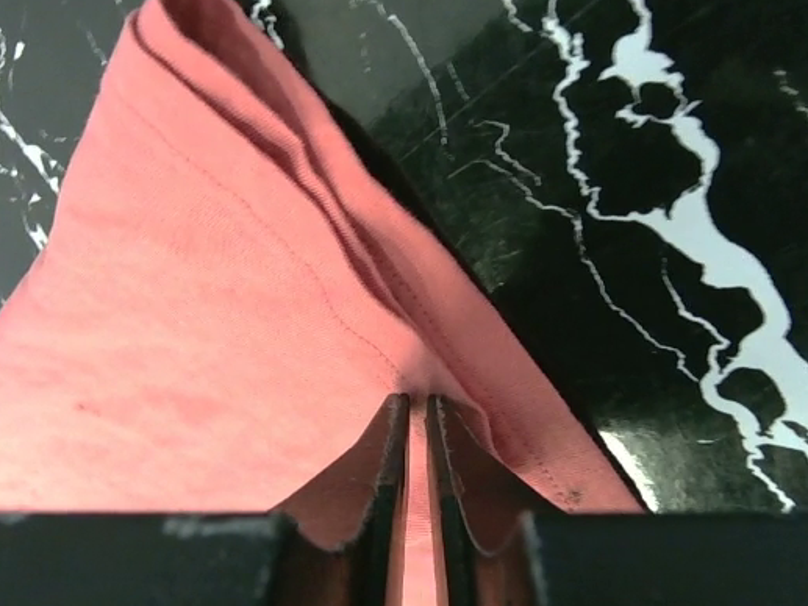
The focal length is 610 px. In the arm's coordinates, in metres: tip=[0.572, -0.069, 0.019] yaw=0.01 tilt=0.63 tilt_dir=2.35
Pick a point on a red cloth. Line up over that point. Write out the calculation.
Red cloth: at (232, 295)
Spot straight below the gripper: (417, 408)
Error right in the picture ≈ -0.055 m
Error up in the picture ≈ 0.021 m
Picture right, in the arm's axes = (cos(yaw), sin(yaw)) = (cos(0.01), sin(0.01)) = (1.000, 0.010)
Picture up, in the arm's axes = (-sin(yaw), cos(yaw)) = (-0.010, 1.000)
Move = error right * picture right + error up * picture up = -0.055 * (1.000, 0.010) + 0.021 * (-0.010, 1.000) = (-0.055, 0.020) m
Target = tip + move = (0.572, -0.069) + (-0.055, 0.020) = (0.517, -0.049) m
Length of the move = sqrt((-0.055)^2 + 0.020^2) = 0.059 m
Lined up already (within 0.02 m)? 0.059 >= 0.02, so no
